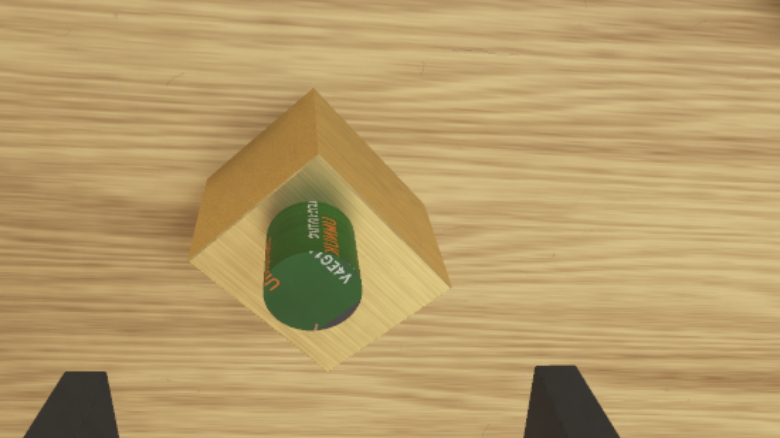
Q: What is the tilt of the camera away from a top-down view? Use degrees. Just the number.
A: 33
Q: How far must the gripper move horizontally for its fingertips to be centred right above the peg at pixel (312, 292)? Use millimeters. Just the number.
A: 24
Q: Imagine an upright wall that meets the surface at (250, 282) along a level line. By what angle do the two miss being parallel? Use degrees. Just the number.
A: 90
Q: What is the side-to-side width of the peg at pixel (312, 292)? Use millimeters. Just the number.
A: 26
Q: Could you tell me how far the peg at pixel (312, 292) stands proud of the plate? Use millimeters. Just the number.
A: 25
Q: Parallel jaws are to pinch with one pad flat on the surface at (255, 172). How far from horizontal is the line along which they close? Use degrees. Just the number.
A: 0
